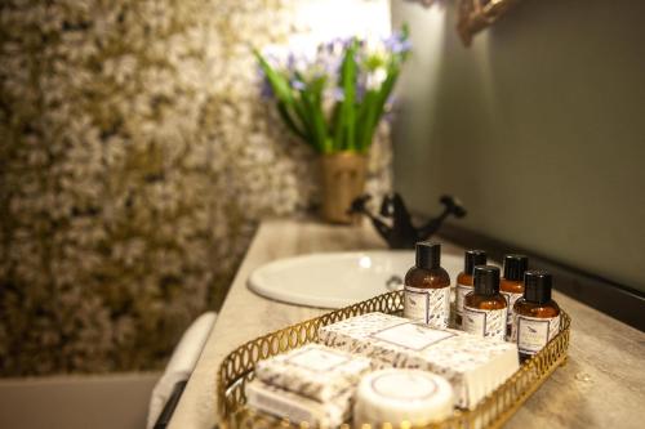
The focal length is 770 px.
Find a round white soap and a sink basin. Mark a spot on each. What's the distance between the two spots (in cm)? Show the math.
Round white soap: pixel (401, 398), depth ≈ 45.8 cm
Sink basin: pixel (338, 276), depth ≈ 103.8 cm
Gap across the image ≈ 3.6 cm
Depth gap = 103.8 - 45.8 = 58.0 cm
Distance = √(gap across the image² + depth gap²) = √(3.6² + 58.0²) = 58.1 cm
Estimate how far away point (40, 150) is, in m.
1.506
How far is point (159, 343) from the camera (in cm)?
161.8
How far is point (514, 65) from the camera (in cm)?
97.5
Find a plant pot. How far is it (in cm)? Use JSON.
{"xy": [342, 184], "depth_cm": 145.5}
